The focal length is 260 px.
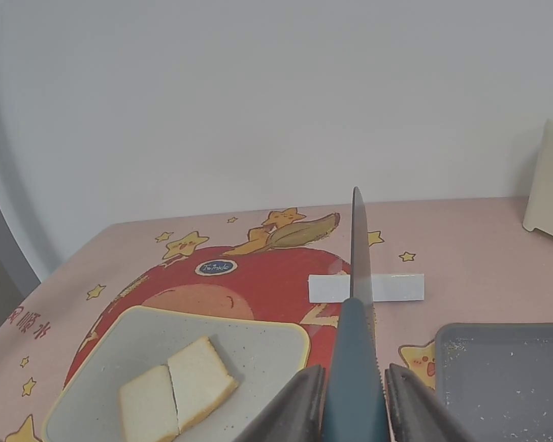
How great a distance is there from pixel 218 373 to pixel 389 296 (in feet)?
0.568

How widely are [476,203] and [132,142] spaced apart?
0.686m

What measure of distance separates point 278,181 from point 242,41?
24.3 cm

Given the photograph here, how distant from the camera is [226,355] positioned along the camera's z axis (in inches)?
9.39

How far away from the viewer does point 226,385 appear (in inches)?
7.73

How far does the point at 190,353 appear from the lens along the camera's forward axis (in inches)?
9.37

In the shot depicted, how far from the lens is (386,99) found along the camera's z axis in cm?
35.5

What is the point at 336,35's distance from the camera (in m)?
0.336

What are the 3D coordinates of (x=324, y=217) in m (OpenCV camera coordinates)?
(0.079, -0.006, 0.434)

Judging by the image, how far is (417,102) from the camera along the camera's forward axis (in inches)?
13.32

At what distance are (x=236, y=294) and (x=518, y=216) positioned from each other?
42.4 cm

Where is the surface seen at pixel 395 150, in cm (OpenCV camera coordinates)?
(18.5, -11.7, 38.5)

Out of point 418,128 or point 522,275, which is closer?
point 522,275

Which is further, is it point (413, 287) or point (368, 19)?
point (368, 19)

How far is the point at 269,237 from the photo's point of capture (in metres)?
0.421

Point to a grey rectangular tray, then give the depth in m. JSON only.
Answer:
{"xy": [531, 382], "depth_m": 0.114}

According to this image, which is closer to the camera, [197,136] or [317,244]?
[317,244]

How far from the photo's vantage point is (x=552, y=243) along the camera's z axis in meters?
0.218
